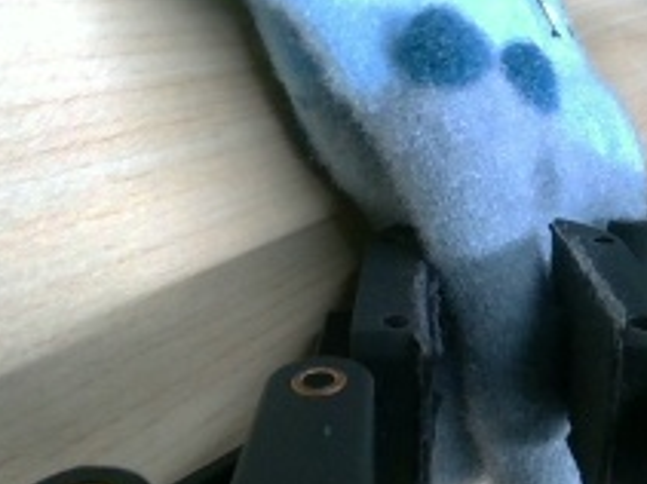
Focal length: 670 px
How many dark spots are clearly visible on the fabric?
Two spots
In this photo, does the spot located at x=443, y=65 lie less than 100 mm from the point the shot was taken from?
Yes
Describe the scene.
A black gripper holds a fuzzy light blue fabric item with darker blue spots. Behind it is a pale wooden surface with visible grain, partly in shadow.
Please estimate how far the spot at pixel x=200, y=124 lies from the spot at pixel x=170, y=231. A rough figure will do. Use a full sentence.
The distance of the spot at pixel x=200, y=124 from the spot at pixel x=170, y=231 is about 17 mm.
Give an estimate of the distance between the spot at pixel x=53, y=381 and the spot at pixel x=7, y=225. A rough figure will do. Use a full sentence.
The estimated distance from the spot at pixel x=7, y=225 to the spot at pixel x=53, y=381 is 17 mm.
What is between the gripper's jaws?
A piece of soft, fuzzy light blue fabric is between the black jaws.
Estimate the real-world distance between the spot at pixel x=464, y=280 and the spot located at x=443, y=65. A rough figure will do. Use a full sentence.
The Euclidean distance from the spot at pixel x=464, y=280 to the spot located at x=443, y=65 measures 27 mm.
